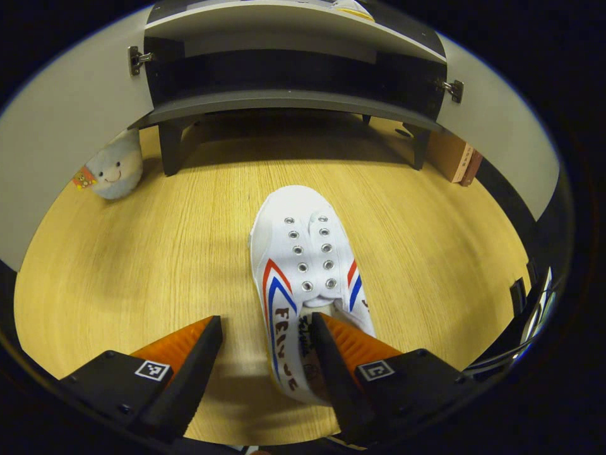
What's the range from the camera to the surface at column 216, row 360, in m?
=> It's 0.118 m away.
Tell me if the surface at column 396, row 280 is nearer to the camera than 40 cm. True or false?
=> True.
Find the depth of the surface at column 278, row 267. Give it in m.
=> Estimated at 0.143 m.
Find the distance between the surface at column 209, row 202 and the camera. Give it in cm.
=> Its depth is about 21.9 cm.
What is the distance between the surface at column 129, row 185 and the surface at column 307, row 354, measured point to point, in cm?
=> Straight line: 31.1 cm.
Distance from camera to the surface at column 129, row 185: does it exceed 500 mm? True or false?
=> False.
